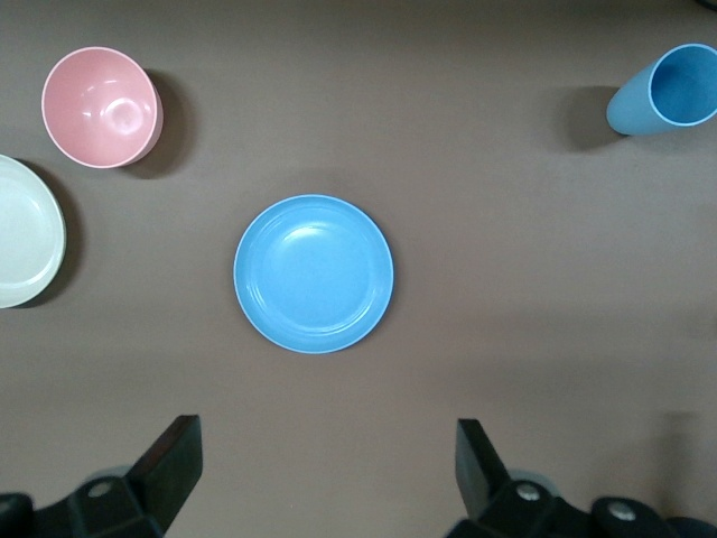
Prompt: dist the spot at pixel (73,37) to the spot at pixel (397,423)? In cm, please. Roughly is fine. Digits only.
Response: 64

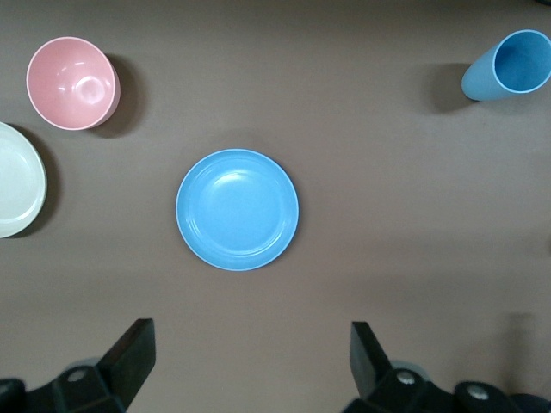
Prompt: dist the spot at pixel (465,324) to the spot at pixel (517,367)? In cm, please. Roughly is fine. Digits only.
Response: 12

